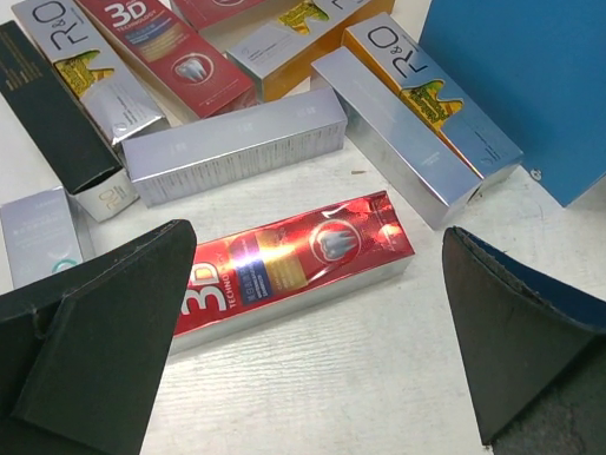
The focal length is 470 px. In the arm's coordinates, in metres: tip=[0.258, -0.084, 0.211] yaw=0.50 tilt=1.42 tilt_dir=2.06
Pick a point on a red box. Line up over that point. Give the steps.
Red box: pixel (199, 85)
Going straight down, the gripper lands at: (303, 353)
Offset right in the picture ≈ -0.095 m
Offset up in the picture ≈ 0.197 m
Picture right, in the arm's axes = (cos(yaw), sin(yaw)) = (cos(0.50), sin(0.50)) = (0.878, 0.479)
Picture up, in the arm's axes = (-sin(yaw), cos(yaw)) = (-0.479, 0.878)
Move = offset right · picture right + offset up · picture up = -0.095 · (0.878, 0.479) + 0.197 · (-0.479, 0.878) = (-0.178, 0.127) m
Goal = tip + move = (0.258, -0.084) + (-0.178, 0.127) = (0.080, 0.043) m
Length of the move = √((-0.178)² + 0.127²) = 0.219 m
Lined up already (within 0.02 m)? 0.219 ≥ 0.02, so no
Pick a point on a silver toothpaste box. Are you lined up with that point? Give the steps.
Silver toothpaste box: pixel (186, 159)
Going straight down, the gripper lands at: (303, 353)
Offset right in the picture ≈ -0.092 m
Offset up in the picture ≈ 0.123 m
Picture right, in the arm's axes = (cos(yaw), sin(yaw)) = (cos(0.50), sin(0.50)) = (0.878, 0.479)
Picture up, in the arm's axes = (-sin(yaw), cos(yaw)) = (-0.479, 0.878)
Move = offset right · picture right + offset up · picture up = -0.092 · (0.878, 0.479) + 0.123 · (-0.479, 0.878) = (-0.140, 0.064) m
Goal = tip + move = (0.258, -0.084) + (-0.140, 0.064) = (0.118, -0.020) m
Length of the move = √((-0.140)² + 0.064²) = 0.154 m
Lined up (within 0.02 m)? 0.154 ≥ 0.02, so no
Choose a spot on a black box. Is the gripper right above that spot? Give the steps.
Black box: pixel (87, 167)
Going straight down, the gripper lands at: (303, 353)
Offset right in the picture ≈ -0.158 m
Offset up in the picture ≈ 0.109 m
Picture right, in the arm's axes = (cos(yaw), sin(yaw)) = (cos(0.50), sin(0.50)) = (0.878, 0.479)
Picture up, in the arm's axes = (-sin(yaw), cos(yaw)) = (-0.479, 0.878)
Move = offset right · picture right + offset up · picture up = -0.158 · (0.878, 0.479) + 0.109 · (-0.479, 0.878) = (-0.191, 0.020) m
Goal = tip + move = (0.258, -0.084) + (-0.191, 0.020) = (0.067, -0.064) m
Length of the move = √((-0.191)² + 0.020²) = 0.192 m
Lined up (within 0.02 m)? 0.192 ≥ 0.02, so no
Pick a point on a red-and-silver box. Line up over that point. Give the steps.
Red-and-silver box: pixel (229, 5)
Going straight down, the gripper lands at: (303, 353)
Offset right in the picture ≈ -0.084 m
Offset up in the picture ≈ 0.292 m
Picture right, in the arm's axes = (cos(yaw), sin(yaw)) = (cos(0.50), sin(0.50)) = (0.878, 0.479)
Picture up, in the arm's axes = (-sin(yaw), cos(yaw)) = (-0.479, 0.878)
Move = offset right · picture right + offset up · picture up = -0.084 · (0.878, 0.479) + 0.292 · (-0.479, 0.878) = (-0.214, 0.216) m
Goal = tip + move = (0.258, -0.084) + (-0.214, 0.216) = (0.044, 0.132) m
Length of the move = √((-0.214)² + 0.216²) = 0.304 m
Lined up already (within 0.02 m)? 0.304 ≥ 0.02, so no
